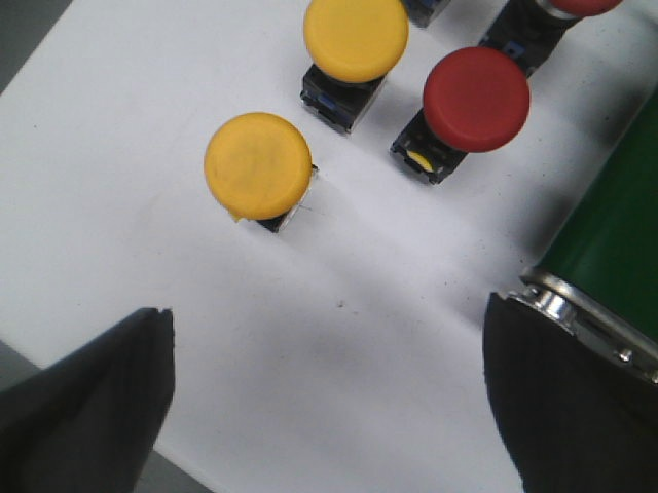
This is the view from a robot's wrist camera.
[request] Keeping the red button at (476, 95) visible while masking the yellow button at (355, 38), from which side of the image should a card slide in: left or right? Return JSON.
[reply] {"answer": "left"}
[request] To drag a cursor across this photo from the yellow button at (355, 38) to the red button at (476, 95), which way would you move the mouse, right or left? Return JSON.
[reply] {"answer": "right"}
